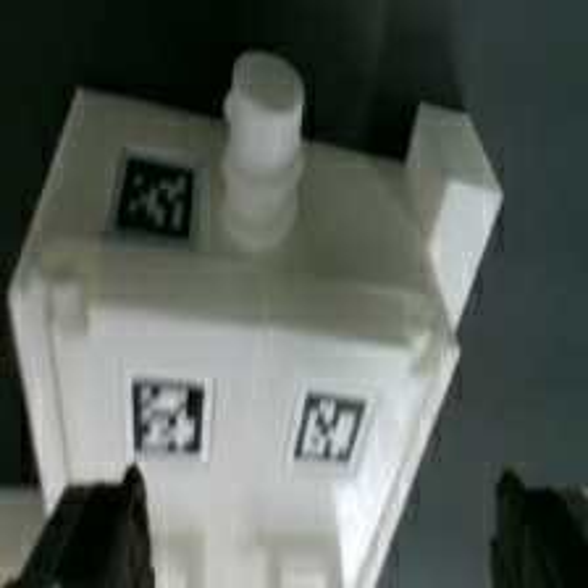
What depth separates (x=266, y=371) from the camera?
119mm

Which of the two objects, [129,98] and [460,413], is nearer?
[129,98]

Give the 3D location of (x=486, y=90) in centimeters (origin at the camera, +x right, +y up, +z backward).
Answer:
(7.2, 4.3, -15.8)

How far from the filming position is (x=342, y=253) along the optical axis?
0.435ft

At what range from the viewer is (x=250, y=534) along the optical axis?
152 mm

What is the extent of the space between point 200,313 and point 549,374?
0.656ft

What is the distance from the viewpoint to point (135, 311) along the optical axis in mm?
106

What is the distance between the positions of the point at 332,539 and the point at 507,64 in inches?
4.74

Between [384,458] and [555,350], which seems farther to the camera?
[555,350]

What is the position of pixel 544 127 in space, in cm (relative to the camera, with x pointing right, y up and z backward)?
(9.9, 3.7, -16.7)

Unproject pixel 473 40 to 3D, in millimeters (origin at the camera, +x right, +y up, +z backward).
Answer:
(63, 50, -150)

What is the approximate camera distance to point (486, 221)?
0.143 m

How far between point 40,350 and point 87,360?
0.012m

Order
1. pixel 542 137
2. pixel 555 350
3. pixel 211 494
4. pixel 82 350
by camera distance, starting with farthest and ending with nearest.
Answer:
pixel 555 350 > pixel 542 137 > pixel 211 494 > pixel 82 350

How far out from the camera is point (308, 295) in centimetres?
12.1

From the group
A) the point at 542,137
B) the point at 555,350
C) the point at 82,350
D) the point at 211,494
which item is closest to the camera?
the point at 82,350

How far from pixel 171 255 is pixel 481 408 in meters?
0.184

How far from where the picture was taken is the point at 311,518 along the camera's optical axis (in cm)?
15.3

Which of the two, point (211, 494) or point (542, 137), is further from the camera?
point (542, 137)

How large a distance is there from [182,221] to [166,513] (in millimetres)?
58

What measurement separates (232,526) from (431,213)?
0.309 ft

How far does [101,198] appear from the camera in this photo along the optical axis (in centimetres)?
12.0

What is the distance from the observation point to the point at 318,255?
12.9 centimetres
